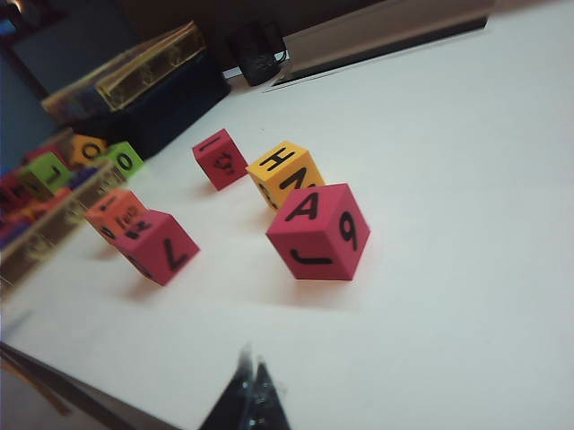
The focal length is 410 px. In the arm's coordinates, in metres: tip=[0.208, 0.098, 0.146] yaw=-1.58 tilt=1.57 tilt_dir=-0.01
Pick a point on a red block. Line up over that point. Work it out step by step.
Red block: at (218, 156)
Spot straight below the gripper: below the image
Gap right in the image ≈ -0.129 m
Gap up in the image ≈ 0.394 m
Image right, in the arm's axes = (cos(yaw), sin(yaw)) = (cos(-1.58), sin(-1.58)) = (-0.009, -1.000)
Image up, in the arm's axes = (-sin(yaw), cos(yaw)) = (1.000, -0.009)
Move = gap right * image right + gap up * image up = -0.129 * (-0.009, -1.000) + 0.394 * (1.000, -0.009) = (0.395, 0.125) m
Goal = tip + move = (0.208, 0.098) + (0.395, 0.125) = (0.603, 0.223) m
Distance to move = sqrt(0.395^2 + 0.125^2) = 0.414 m
Lined up already (within 0.02 m)? 0.414 >= 0.02, so no
